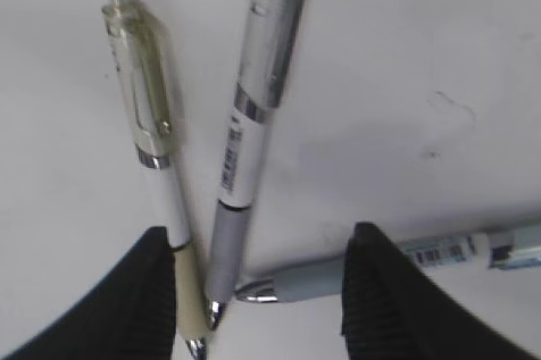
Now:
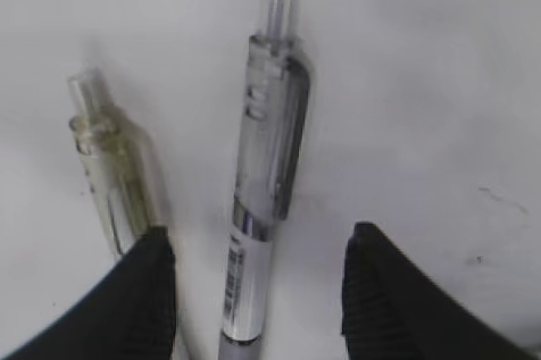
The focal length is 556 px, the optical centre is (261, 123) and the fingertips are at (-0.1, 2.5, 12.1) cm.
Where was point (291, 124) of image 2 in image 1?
[288, 24]
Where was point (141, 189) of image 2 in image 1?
[159, 72]
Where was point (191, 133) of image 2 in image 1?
[203, 27]
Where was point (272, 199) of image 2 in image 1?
[268, 88]
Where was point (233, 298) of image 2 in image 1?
[230, 170]
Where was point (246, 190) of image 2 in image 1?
[247, 77]
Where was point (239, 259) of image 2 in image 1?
[237, 136]
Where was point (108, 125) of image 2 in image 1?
[134, 14]
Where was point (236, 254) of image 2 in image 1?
[236, 132]
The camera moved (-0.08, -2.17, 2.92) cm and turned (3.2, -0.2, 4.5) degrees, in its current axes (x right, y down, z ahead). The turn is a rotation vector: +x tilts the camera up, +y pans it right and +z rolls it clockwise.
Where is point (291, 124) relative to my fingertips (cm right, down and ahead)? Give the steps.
In image 1: (288, 24)
Lens distortion: small
With the camera's turn undone = (288, 24) rotated by (-3.2, 0.2, -4.5) degrees = (283, 54)
Parallax in y = 54 - 124 = -70 px
Pixels from centre = 54 - 123 = -69 px
Depth = (focal length · move down - pixels from centre · move ahead) / parallax = (556 · (-2.17) - (-69) · 2.92) / (-70) = (-1206.52 - (-201.48)) / (-70) = -1005.04 / (-70) = 14.4 cm
Right of the camera = (x - centre x) · depth / focal length = (291 - 261) · 14.4 / 556 = 0.8 cm
Down from the camera = (y - centre y) · depth / focal length = (124 - 123) · 14.4 / 556 = 0.0 cm
Offset = (right, down, depth) - fingertips = (0.8, 0.0, 14.4) - (-0.1, 2.5, 12.1) = (0.9, -2.5, 2.3) cm
Would closing now pinch that exact spot? no
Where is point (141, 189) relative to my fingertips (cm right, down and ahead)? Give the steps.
In image 1: (159, 72)
Lens distortion: small
With the camera's turn undone = (159, 72) rotated by (-3.2, 0.2, -4.5) degrees = (159, 111)
Parallax in y = 111 - 189 = -78 px
Pixels from centre = 111 - 123 = -12 px
Depth = (focal length · move down - pixels from centre · move ahead) / parallax = (556 · (-2.17) - (-12) · 2.92) / (-78) = (-1206.52 - (-35.04)) / (-78) = -1171.48 / (-78) = 15.0 cm
Right of the camera = (x - centre x) · depth / focal length = (141 - 261) · 15.0 / 556 = -3.2 cm
Down from the camera = (y - centre y) · depth / focal length = (189 - 123) · 15.0 / 556 = 1.8 cm
Offset = (right, down, depth) - fingertips = (-3.2, 1.8, 15.0) - (-0.1, 2.5, 12.1) = (-3.1, -0.7, 2.9) cm
Would closing now pinch that exact spot? no
